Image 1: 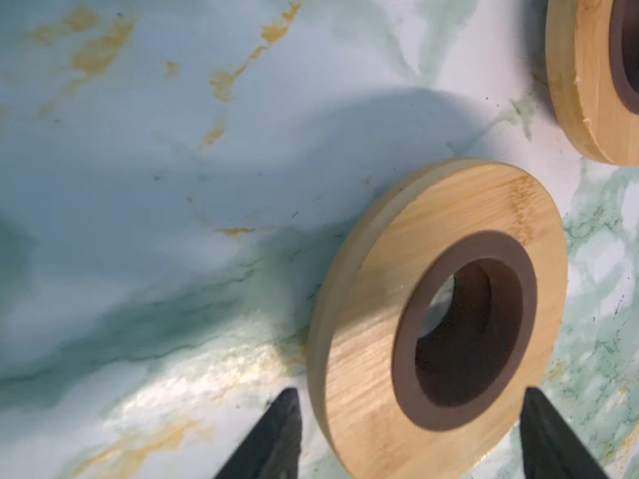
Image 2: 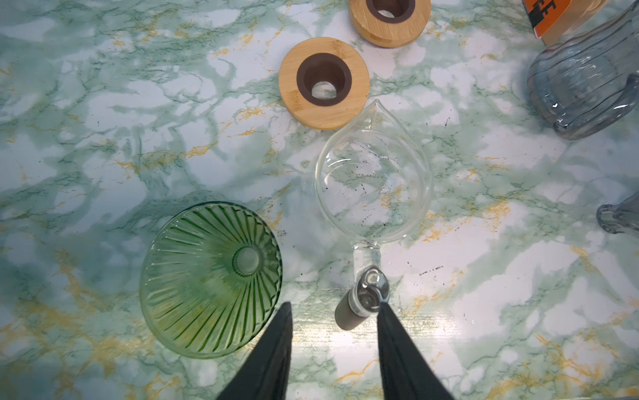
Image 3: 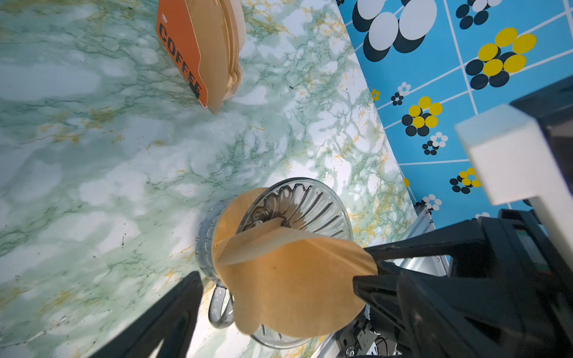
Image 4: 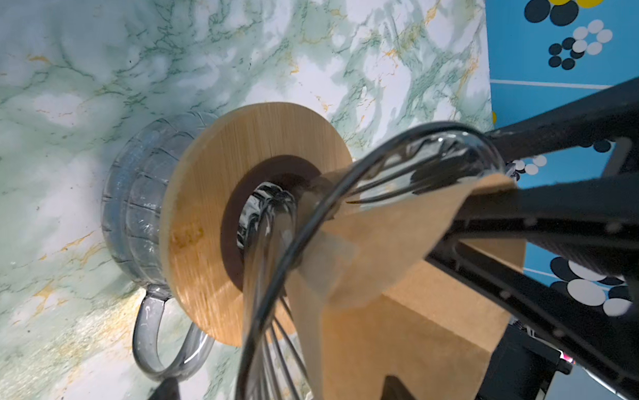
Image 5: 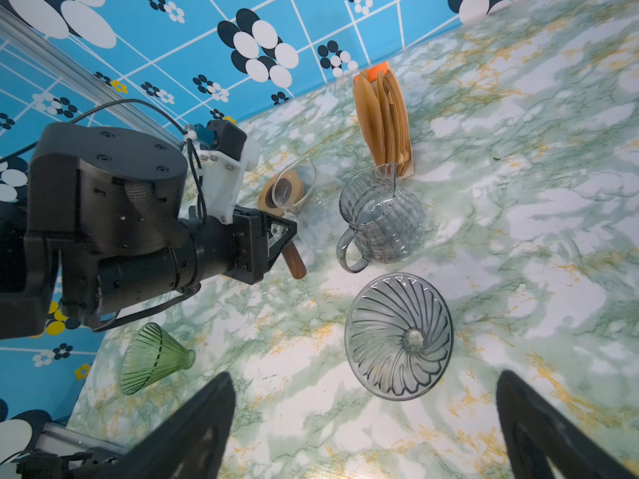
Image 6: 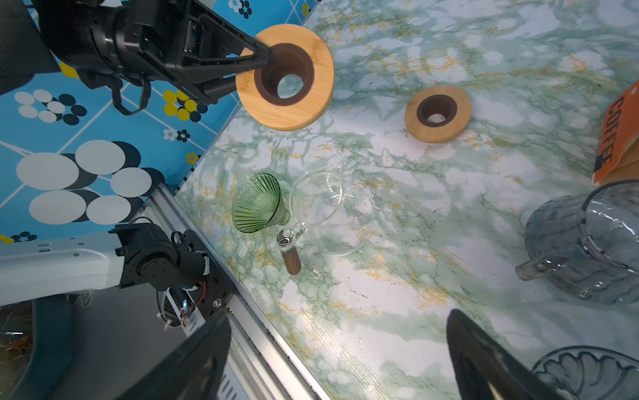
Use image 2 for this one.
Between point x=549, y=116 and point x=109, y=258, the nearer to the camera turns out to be point x=109, y=258.
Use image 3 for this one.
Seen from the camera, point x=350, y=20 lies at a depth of 560 millimetres.
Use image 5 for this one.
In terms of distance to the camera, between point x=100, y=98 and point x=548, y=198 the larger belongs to point x=100, y=98.
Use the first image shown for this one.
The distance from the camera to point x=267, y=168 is 115 millimetres.
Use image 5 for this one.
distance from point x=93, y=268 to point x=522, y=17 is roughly 649 millimetres
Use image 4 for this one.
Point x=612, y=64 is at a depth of 454 millimetres.
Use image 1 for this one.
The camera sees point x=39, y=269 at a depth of 103 millimetres.
